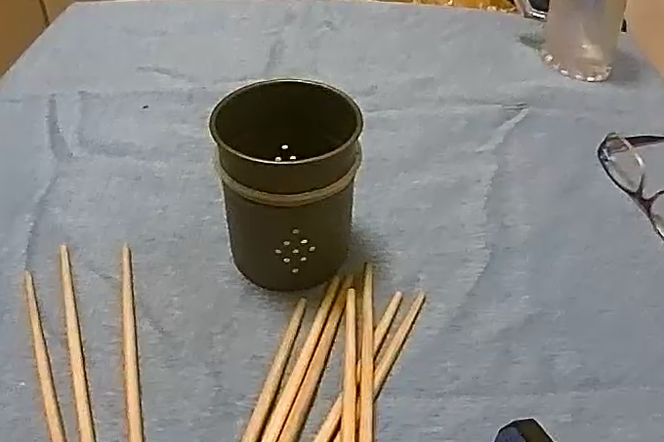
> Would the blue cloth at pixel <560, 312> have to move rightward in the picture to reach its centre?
no
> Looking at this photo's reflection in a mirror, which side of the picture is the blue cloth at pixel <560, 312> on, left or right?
left
